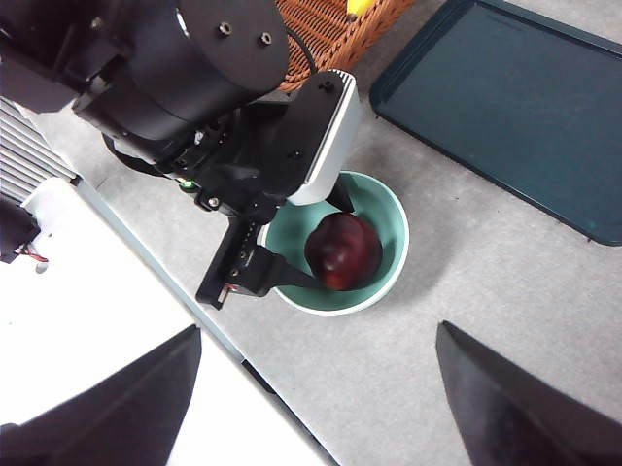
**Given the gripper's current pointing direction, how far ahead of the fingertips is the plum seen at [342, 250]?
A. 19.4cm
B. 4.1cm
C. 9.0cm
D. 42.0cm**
A.

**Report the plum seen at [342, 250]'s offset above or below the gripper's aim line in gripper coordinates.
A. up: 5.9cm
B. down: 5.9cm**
B.

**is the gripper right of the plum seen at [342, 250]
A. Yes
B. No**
B.

